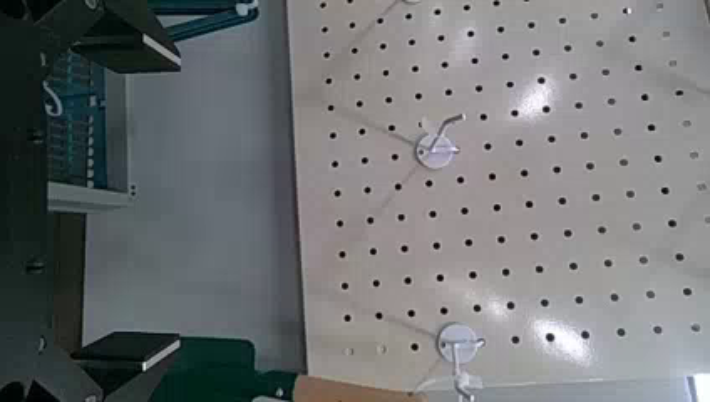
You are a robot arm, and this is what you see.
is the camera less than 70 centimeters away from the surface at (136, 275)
Yes.
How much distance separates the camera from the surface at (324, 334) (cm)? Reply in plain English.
Along the camera's viewing axis, the surface at (324, 334) is 33.0 centimeters out.
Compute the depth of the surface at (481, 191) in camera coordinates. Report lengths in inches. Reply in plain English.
In camera coordinates, the surface at (481, 191) has a depth of 13.1 inches.
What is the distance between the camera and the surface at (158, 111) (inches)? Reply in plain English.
The surface at (158, 111) sits 16.4 inches from the camera.
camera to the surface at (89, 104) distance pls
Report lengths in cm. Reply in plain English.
The distance between the lens and the surface at (89, 104) is 28.6 centimeters.
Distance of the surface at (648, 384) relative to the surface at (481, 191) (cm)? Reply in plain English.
A string stretched from the surface at (481, 191) to the surface at (648, 384) would measure 22.2 centimeters.
